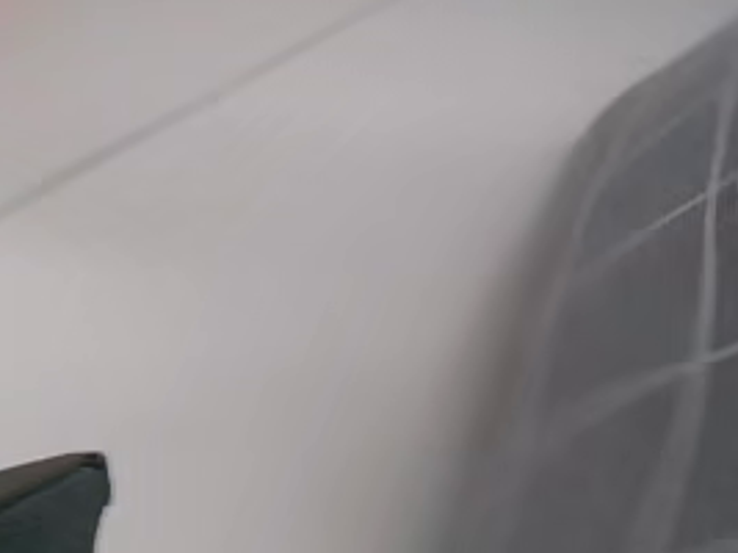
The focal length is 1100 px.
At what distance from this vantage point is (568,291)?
0.210m

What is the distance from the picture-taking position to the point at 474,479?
178 mm

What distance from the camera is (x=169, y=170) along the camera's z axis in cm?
28.4

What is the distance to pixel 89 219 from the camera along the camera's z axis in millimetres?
266

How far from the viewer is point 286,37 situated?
35.1 centimetres

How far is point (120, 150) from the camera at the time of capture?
0.295 metres

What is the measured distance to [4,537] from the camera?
0.255 ft

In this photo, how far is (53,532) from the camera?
0.286ft

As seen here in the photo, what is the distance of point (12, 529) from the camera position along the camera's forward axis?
0.080 metres
